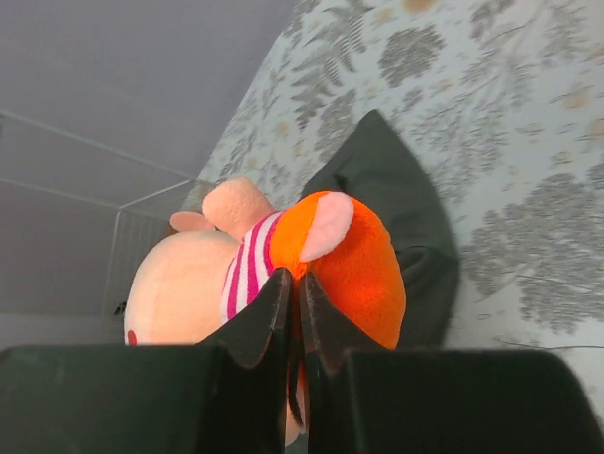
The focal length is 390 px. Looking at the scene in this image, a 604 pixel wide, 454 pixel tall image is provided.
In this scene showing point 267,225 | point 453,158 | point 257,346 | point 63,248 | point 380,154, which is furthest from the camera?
point 63,248

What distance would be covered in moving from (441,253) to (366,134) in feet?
0.461

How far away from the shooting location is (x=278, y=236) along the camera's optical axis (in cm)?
15.2

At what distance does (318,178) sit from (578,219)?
0.694 feet

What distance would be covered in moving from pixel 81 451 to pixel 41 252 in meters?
0.619

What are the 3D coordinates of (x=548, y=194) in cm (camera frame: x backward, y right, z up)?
(-24.3, 15.5, 2.0)

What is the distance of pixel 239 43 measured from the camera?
1.627 ft

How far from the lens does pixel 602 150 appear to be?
0.228 meters

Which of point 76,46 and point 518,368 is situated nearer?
point 518,368

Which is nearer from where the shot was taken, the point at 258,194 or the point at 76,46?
the point at 258,194

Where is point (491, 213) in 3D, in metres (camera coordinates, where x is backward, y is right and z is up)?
(-0.264, 0.129, 0.009)

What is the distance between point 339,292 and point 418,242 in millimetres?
130

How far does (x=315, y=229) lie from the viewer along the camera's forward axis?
143 mm

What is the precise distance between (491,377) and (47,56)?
1.690ft

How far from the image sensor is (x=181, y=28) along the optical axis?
455 millimetres

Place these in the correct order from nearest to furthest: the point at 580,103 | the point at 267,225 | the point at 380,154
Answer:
the point at 267,225, the point at 580,103, the point at 380,154

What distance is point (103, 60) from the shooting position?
439 mm

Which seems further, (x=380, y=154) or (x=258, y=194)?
(x=380, y=154)

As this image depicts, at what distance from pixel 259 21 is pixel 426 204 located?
0.351 metres

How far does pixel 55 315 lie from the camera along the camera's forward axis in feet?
2.032

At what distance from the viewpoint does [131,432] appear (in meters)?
0.029

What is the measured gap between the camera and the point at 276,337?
3.23 inches

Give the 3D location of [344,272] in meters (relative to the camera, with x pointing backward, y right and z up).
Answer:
(-0.145, 0.016, -0.017)
